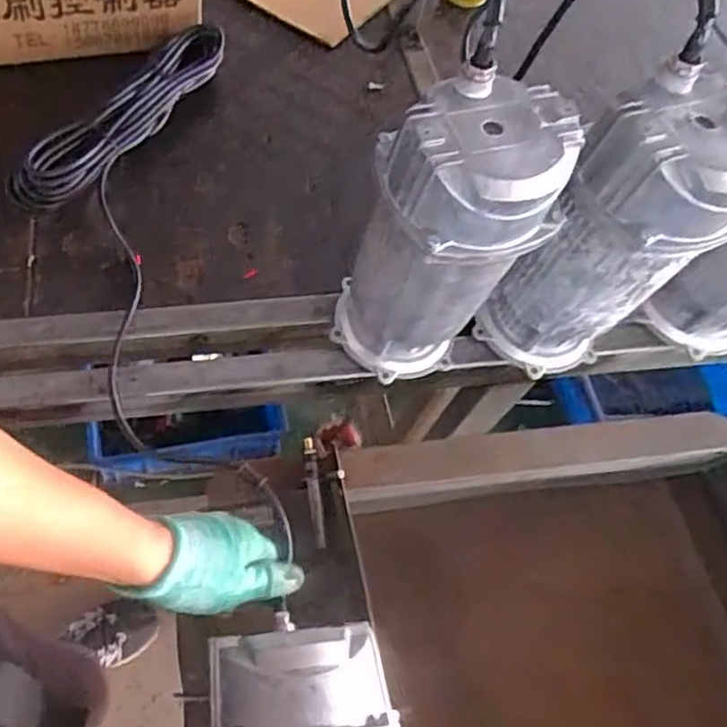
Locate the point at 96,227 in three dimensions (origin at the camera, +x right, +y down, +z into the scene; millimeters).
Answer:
(-308, -157, 713)

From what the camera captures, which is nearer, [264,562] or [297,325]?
[264,562]

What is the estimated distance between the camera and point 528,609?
799 millimetres

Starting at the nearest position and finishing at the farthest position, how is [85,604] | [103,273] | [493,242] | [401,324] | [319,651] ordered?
1. [319,651]
2. [493,242]
3. [401,324]
4. [103,273]
5. [85,604]

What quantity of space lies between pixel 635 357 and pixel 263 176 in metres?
0.47

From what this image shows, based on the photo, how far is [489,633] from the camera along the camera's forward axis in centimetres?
79.9

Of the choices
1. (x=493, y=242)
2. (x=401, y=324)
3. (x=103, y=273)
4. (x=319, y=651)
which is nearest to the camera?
(x=319, y=651)

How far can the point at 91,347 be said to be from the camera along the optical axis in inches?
26.11

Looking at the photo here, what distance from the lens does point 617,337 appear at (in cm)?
81.5

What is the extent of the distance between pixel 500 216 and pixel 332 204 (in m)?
0.37

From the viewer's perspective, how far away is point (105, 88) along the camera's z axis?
87.1cm

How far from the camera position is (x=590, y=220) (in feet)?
1.83

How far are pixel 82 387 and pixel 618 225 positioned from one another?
0.49 m

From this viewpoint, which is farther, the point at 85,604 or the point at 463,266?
the point at 85,604

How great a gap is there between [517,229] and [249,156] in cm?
43.3

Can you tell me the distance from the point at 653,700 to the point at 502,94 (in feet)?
2.03

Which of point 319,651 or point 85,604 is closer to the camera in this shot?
point 319,651

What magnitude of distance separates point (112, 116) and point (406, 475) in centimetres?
52.1

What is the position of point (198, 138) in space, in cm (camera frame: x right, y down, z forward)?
(-21.1, -28.8, 80.3)

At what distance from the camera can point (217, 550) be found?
48.3 centimetres

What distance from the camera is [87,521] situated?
0.41 meters

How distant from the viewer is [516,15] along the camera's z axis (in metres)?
1.18

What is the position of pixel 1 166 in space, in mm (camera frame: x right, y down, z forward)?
(-454, -248, 751)
